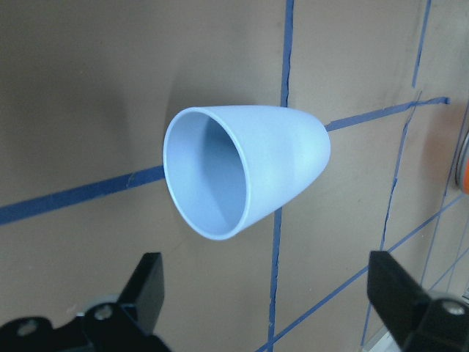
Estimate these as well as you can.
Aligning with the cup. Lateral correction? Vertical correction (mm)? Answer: 22 mm to the left and 11 mm up
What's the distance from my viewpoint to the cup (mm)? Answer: 245 mm
